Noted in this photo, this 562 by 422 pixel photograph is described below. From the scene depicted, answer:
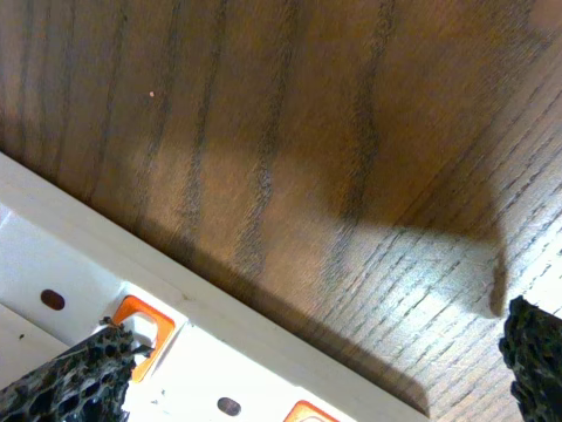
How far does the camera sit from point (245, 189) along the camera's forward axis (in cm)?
10.3

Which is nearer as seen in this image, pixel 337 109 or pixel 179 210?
pixel 337 109

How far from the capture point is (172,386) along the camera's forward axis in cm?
10.4

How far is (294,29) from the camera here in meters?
0.084

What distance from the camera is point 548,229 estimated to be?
0.087 metres

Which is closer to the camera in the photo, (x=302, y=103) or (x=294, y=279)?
(x=302, y=103)

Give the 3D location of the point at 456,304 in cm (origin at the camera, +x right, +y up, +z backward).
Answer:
(4.8, -2.5, -10.1)

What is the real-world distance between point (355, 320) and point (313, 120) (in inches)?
2.34

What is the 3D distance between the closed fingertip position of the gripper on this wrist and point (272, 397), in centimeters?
2.0

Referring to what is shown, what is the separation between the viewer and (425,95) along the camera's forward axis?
8.3 cm

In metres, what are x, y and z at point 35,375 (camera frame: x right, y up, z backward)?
(-0.045, -0.030, -0.072)

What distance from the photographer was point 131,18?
92 mm

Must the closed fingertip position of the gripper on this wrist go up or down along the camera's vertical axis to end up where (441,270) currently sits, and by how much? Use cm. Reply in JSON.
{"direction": "up", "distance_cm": 1.9}

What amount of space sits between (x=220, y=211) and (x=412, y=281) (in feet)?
0.185

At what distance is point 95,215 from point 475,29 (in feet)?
0.356

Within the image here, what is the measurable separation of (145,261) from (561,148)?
0.354 feet

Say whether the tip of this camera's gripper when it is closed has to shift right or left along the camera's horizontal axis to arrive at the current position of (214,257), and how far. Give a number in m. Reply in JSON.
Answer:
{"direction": "left", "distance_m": 0.024}

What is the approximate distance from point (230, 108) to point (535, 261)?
0.085 m

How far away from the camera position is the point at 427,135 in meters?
0.086

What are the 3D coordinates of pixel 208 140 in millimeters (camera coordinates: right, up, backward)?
(-19, 19, -100)

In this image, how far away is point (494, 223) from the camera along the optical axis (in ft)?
0.295

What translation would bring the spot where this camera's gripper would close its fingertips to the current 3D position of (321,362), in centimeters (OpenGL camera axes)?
(0.8, -1.1, -1.8)

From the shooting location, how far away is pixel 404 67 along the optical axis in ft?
0.268

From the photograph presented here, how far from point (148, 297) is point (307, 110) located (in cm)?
6.4
